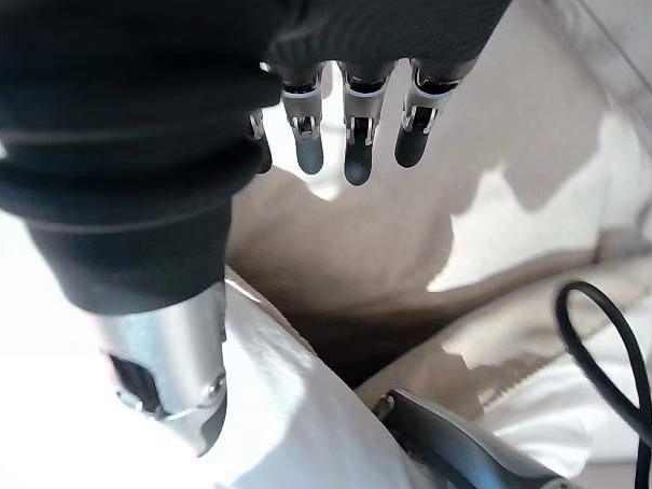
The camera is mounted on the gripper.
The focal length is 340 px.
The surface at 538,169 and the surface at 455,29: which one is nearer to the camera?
the surface at 455,29

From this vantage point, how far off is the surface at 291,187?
11.9 inches

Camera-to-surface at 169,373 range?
3.4 inches

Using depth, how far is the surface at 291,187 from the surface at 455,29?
8.9 inches

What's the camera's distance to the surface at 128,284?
2.8 inches

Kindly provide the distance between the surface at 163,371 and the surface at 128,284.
1.1 inches

